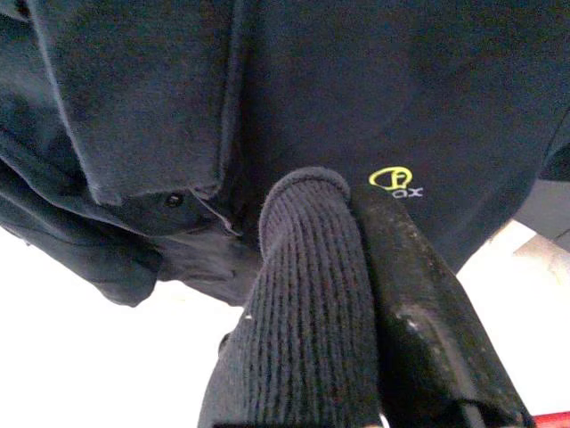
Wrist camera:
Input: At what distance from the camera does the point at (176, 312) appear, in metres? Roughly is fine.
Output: Estimated at 0.72 metres.
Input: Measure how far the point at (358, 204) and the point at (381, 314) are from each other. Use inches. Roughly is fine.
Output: Looks like 1 inch.
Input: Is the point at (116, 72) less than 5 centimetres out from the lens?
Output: No
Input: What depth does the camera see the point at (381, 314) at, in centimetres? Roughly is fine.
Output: Close to 6 centimetres.
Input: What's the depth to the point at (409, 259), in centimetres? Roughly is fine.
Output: The depth is 6 centimetres.
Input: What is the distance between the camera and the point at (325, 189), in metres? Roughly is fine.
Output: The point at (325, 189) sits about 0.08 metres away.
